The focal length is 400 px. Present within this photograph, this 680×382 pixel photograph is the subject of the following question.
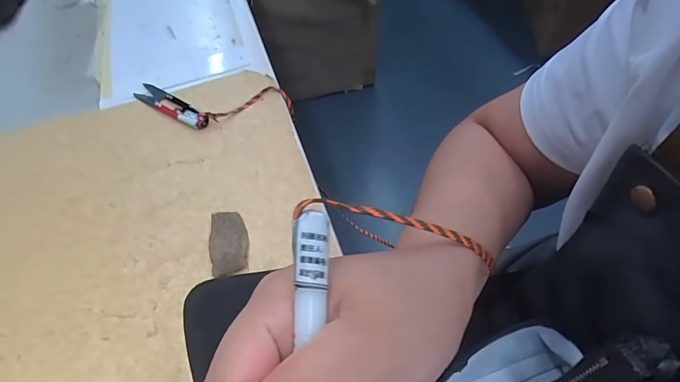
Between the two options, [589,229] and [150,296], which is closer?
[589,229]

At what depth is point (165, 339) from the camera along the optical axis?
0.934 ft

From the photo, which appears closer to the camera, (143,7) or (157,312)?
(157,312)

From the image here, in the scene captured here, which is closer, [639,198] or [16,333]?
[639,198]

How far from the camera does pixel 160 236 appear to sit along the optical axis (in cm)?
33.4

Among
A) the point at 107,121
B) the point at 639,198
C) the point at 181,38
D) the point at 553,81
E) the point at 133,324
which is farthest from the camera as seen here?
the point at 181,38

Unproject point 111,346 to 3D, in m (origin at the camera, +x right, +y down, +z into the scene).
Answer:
(-0.164, 0.111, 0.285)

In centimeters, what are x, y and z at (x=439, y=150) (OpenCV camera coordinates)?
(8.1, -3.3, 32.2)

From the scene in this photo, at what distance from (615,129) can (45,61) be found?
58.4 centimetres

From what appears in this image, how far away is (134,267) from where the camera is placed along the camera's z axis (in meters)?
0.319

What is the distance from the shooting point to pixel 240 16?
0.504 metres

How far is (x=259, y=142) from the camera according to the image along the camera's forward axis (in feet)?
1.240

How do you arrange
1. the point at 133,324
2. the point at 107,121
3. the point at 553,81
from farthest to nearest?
1. the point at 107,121
2. the point at 133,324
3. the point at 553,81

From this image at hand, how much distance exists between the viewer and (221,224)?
328mm

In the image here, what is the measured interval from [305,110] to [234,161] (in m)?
1.143

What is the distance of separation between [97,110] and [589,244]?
1.516ft

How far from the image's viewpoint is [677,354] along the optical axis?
0.616 ft

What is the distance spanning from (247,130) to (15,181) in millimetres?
220

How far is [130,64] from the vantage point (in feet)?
1.525

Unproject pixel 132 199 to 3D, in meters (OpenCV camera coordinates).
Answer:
(-0.185, 0.008, 0.355)

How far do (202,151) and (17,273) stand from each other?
176 millimetres

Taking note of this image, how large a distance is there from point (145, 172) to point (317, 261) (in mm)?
297

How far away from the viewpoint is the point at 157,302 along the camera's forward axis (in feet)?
0.989
